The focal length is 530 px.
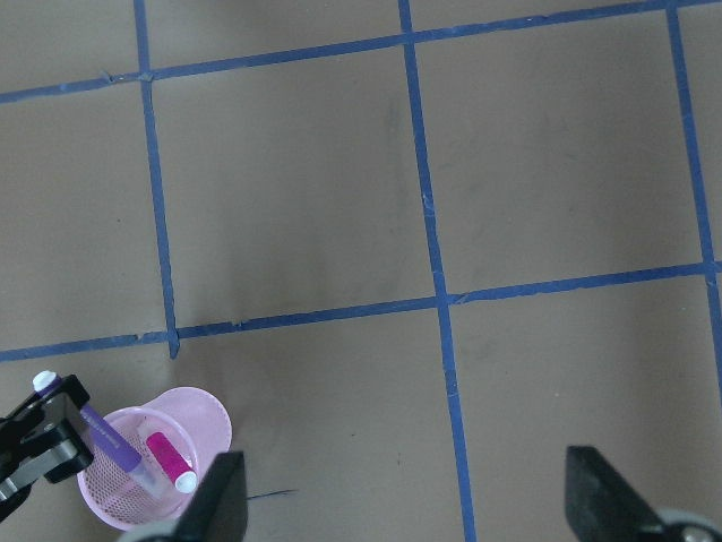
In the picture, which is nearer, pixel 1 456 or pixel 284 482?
pixel 1 456

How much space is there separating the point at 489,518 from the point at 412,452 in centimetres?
9.0

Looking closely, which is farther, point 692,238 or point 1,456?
point 692,238

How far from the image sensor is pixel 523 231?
18.49 inches

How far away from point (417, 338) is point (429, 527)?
6.65 inches

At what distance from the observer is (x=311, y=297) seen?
47.6 centimetres

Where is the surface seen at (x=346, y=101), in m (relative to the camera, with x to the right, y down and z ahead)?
(-0.013, -0.154, 0.478)

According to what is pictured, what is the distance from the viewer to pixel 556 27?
1.546 ft

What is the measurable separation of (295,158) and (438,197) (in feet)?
0.44

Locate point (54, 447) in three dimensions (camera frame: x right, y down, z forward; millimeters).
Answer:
(-150, 87, 258)

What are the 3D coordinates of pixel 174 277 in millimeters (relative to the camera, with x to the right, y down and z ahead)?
(-170, 6, 481)

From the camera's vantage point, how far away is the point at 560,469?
465 mm

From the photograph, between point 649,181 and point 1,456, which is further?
point 649,181

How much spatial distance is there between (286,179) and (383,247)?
0.11 meters

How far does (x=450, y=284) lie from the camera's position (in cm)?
47.2

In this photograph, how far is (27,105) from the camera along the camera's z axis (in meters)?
0.49

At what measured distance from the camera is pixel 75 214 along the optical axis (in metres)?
0.49

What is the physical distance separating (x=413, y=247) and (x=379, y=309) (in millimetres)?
64

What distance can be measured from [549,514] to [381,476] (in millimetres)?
152

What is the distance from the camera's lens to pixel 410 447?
471 mm

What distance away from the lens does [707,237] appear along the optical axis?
1.519 ft
